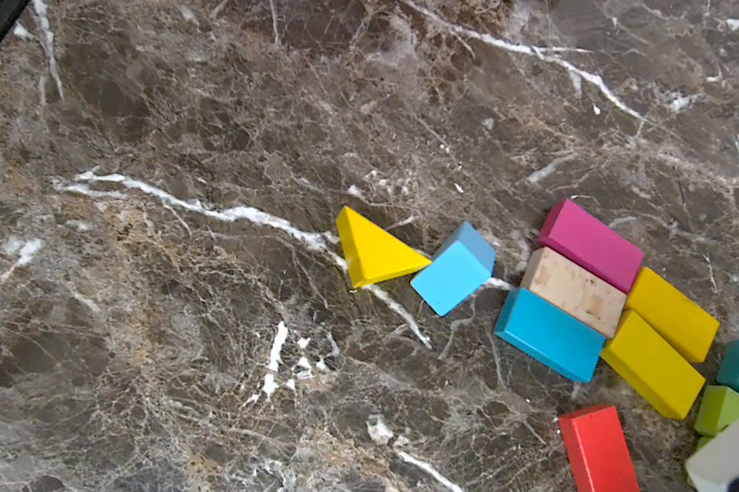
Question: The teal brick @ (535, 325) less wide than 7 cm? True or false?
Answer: True.

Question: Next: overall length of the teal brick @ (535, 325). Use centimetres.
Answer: 6.5 cm.

